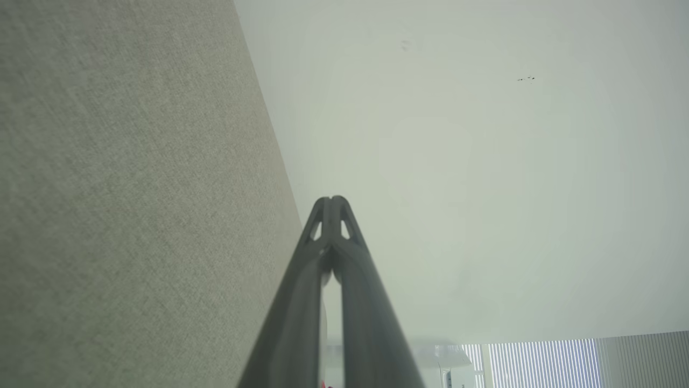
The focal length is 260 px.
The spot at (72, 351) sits 12 centimeters from the camera.
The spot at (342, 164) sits 69 centimeters from the camera.
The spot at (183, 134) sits 21 centimeters from the camera.
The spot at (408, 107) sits 61 centimeters from the camera.
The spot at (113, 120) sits 15 centimeters from the camera.
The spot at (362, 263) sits 7 centimeters from the camera.
